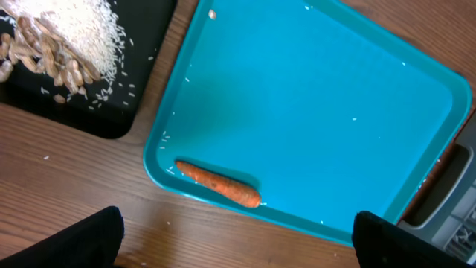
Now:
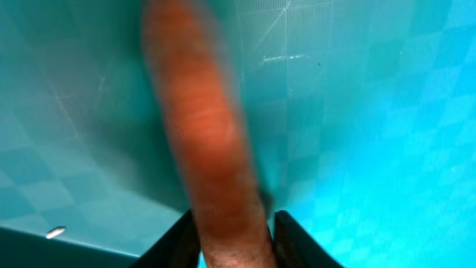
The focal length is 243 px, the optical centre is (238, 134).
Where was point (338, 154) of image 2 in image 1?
[267, 147]
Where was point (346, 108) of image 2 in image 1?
[263, 134]
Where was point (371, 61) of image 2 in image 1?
[264, 123]
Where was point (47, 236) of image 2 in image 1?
[195, 182]
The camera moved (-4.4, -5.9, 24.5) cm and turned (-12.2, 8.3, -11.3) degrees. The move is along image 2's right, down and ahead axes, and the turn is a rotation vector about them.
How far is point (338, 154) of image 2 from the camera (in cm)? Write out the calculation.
Same point in image 1: (267, 147)
Lens distortion: small
With the camera's turn undone = (267, 147) rotated by (12.2, -8.3, 11.3) degrees = (234, 97)
Disparity in x = 234 - 338 = -104 px
Pixels from centre = 234 - 238 = -4 px
Depth = (focal length * move right - pixels from centre * move ahead) / disparity = (243 * (-4.4) - (-4) * 24.5) / (-104) = (-1069.2 - (-98)) / (-104) = -971.2 / (-104) = 9.3 cm
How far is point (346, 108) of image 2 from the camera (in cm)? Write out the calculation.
Same point in image 1: (263, 134)
Lens distortion: small
With the camera's turn undone = (263, 134) rotated by (12.2, -8.3, 11.3) degrees = (233, 83)
Disparity in x = 233 - 346 = -113 px
Pixels from centre = 233 - 238 = -5 px
Depth = (focal length * move right - pixels from centre * move ahead) / disparity = (243 * (-4.4) - (-5) * 24.5) / (-113) = (-1069.2 - (-122.5)) / (-113) = -946.7 / (-113) = 8.4 cm
